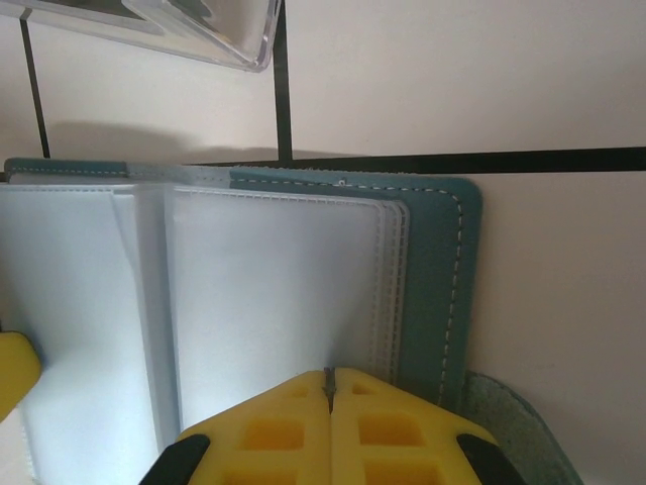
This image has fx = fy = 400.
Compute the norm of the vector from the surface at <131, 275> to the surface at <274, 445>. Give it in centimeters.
approximately 6.0 centimeters

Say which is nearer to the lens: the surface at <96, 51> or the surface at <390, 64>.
the surface at <390, 64>

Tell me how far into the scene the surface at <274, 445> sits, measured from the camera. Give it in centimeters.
approximately 7.2 centimeters

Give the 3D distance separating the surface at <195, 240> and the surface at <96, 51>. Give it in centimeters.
approximately 7.1 centimeters

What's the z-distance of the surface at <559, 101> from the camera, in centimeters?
approximately 7.0 centimeters

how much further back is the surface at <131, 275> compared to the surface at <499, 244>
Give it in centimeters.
approximately 2.5 centimeters

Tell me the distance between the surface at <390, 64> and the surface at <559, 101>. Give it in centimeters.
approximately 3.3 centimeters

